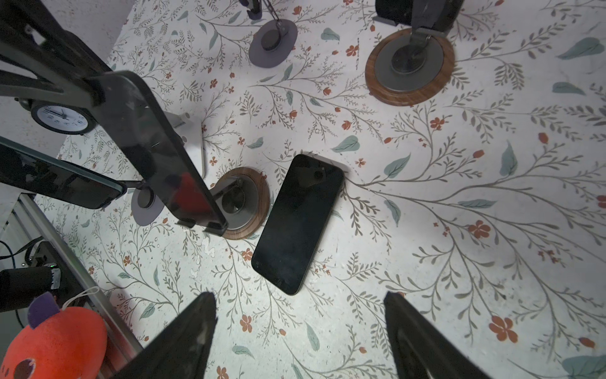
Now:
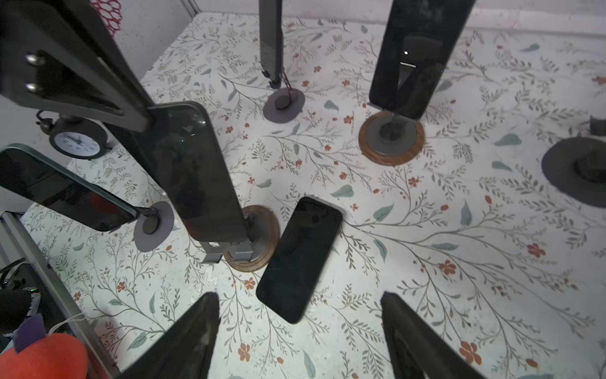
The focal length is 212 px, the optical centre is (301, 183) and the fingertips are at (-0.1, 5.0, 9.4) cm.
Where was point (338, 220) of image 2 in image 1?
[339, 181]
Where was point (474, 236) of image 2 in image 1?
[518, 189]
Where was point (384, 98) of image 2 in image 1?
[396, 6]
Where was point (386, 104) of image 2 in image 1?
[399, 15]
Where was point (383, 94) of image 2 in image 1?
[394, 1]
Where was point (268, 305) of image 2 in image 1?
[266, 277]
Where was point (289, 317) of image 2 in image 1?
[288, 290]
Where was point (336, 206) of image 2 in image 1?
[338, 163]
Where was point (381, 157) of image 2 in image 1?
[395, 95]
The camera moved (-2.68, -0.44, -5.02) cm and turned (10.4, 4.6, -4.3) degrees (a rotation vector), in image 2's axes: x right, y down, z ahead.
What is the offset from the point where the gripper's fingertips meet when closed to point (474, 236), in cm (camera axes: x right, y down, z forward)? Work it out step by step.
In image 1: (518, 189)
Lens distortion: small
Corrected for the turn = (518, 189) rotated by (-10.4, -4.6, 4.3) degrees = (489, 241)
Disparity in x = 489 - 474 = 15 px
Pixels from centre = 489 - 301 = 188 px
Depth = (focal length * move right - pixels from centre * move ahead) / disparity = (212 * (-2.68) - 188 * (-5.02)) / 15 = (-568.16 - (-943.76)) / 15 = 375.6 / 15 = 25.0 cm
Right of the camera ≈ 20.5 cm
Down from the camera ≈ 5.9 cm
From the fingertips = (right, down, depth) - fingertips = (20.5, 5.9, 25.0) - (-0.1, 5.0, 9.4) = (20.6, 0.9, 15.6) cm
Between the fingers? no
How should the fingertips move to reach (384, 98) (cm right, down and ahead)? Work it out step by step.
In image 1: (396, 6)
Lens distortion: small
Corrected for the turn = (396, 6) rotated by (-10.4, -4.6, 4.3) degrees = (376, 73)
Disparity in y = 73 - 98 = -25 px
Pixels from centre = 73 - 183 = -110 px
Depth = (focal length * move down - pixels from centre * move ahead) / disparity = (212 * (-0.44) - (-110) * (-5.02)) / (-25) = (-93.28 - 552.2) / (-25) = -645.48 / (-25) = 25.8 cm
Right of the camera ≈ 10.2 cm
Down from the camera ≈ -9.7 cm
From the fingertips = (right, down, depth) - fingertips = (10.2, -9.7, 25.8) - (-0.1, 5.0, 9.4) = (10.3, -14.7, 16.4) cm
Between the fingers? no
